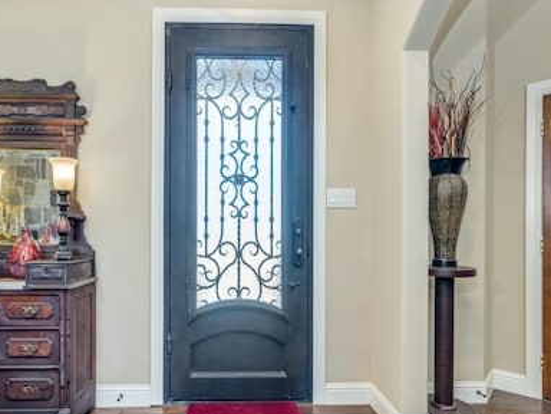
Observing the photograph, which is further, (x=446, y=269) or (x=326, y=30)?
(x=326, y=30)

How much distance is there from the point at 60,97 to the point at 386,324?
2.39m

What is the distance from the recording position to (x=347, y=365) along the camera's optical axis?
3182 mm

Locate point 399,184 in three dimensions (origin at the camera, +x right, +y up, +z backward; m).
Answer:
(0.67, 0.12, -2.76)

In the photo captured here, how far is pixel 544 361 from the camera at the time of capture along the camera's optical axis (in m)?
3.40

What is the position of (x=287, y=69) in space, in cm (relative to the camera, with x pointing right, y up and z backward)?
(7, 87, -325)

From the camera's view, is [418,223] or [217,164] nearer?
[418,223]

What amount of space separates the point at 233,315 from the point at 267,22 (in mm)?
1882

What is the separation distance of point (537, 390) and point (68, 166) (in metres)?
3.36

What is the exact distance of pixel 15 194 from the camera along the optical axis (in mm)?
2983

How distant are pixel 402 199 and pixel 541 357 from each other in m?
1.67

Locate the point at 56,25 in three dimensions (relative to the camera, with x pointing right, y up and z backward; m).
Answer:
(-1.38, 1.14, -3.11)

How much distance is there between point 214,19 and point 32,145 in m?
1.39

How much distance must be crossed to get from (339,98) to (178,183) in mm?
1169

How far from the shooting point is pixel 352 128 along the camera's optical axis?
3279 millimetres

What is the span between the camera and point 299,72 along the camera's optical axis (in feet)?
10.7

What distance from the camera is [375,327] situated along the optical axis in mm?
3117

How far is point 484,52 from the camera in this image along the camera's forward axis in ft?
11.1

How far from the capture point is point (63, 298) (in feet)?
8.27

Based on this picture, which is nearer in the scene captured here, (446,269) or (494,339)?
(446,269)

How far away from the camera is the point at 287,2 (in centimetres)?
328
